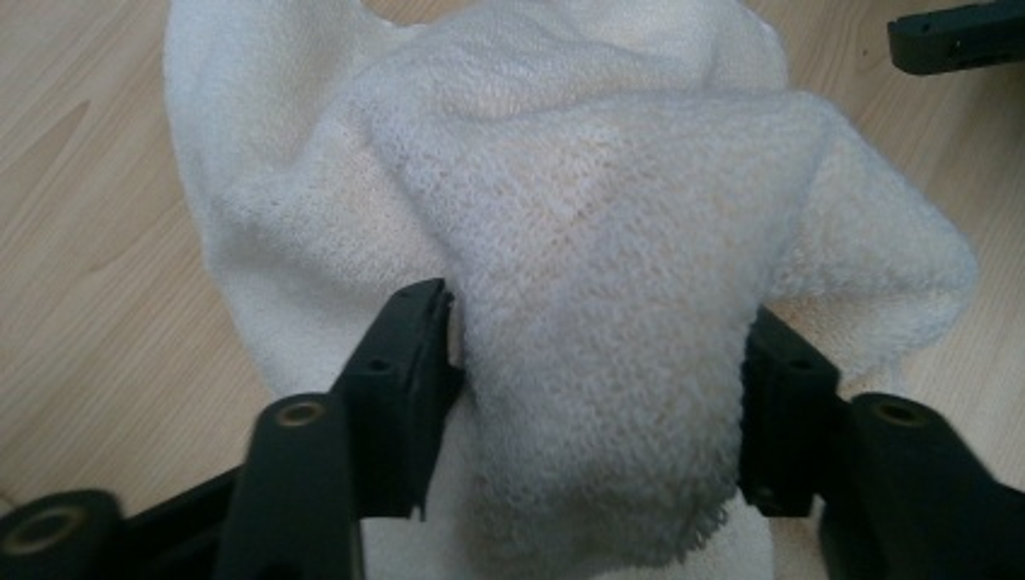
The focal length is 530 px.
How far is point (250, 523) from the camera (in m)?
0.051
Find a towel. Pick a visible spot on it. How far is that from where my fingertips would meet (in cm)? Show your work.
Where the fingertips would meet: pixel (557, 325), depth ~ 11.4 cm
Towel: pixel (581, 218), depth ~ 8.3 cm
Ahead = object depth - fingertip depth = 8.3 - 11.4 = -3.1 cm
Right of the fingertips ~ 0.1 cm
Down from the fingertips ~ -1.9 cm
Straight-line distance = sqrt(ahead**2 + right**2 + down**2) = sqrt((-3.1)**2 + 0.1**2 + (-1.9)**2) = 3.6 cm
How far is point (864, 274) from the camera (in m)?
0.093
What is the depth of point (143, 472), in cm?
19.8
